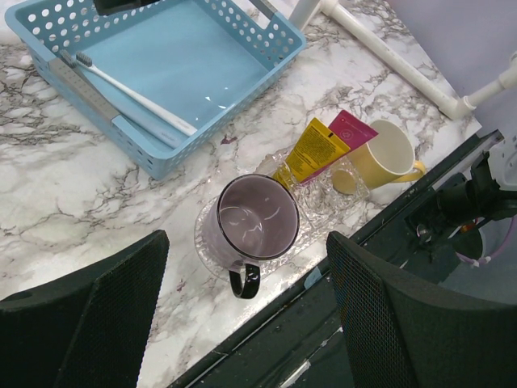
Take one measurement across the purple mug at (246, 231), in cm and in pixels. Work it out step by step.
Real size ≈ 11.0 cm
Edges: (222, 265), (281, 185)
Size in pixels = √((281 - 222)² + (265 - 185)²) = 99 px
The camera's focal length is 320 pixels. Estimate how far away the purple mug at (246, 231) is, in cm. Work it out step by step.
Distance from the camera = focal length × real size / size in pixels = 320 × 11.0 / 99 = 35.6 cm
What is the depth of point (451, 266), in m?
0.517
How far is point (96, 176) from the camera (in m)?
0.357
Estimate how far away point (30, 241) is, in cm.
31.1
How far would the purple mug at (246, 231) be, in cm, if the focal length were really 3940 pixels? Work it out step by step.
Distance from the camera = focal length × real size / size in pixels = 3940 × 11.0 / 99 = 437.8 cm
